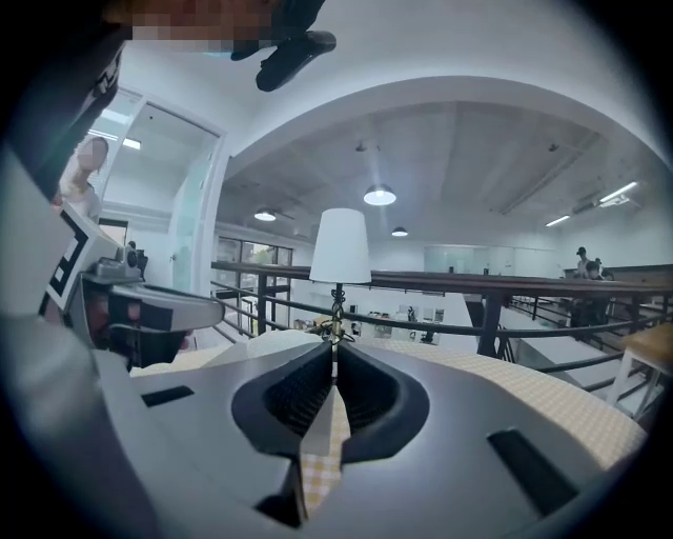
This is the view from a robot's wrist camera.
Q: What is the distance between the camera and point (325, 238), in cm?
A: I'd estimate 37.0 cm.
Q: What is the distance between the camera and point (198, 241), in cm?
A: I'd estimate 109.4 cm.
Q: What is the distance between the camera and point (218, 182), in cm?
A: I'd estimate 115.7 cm.
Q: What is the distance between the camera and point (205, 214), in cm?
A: I'd estimate 111.6 cm.
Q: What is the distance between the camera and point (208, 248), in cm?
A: I'd estimate 116.8 cm.
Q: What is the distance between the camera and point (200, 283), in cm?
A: I'd estimate 112.4 cm.
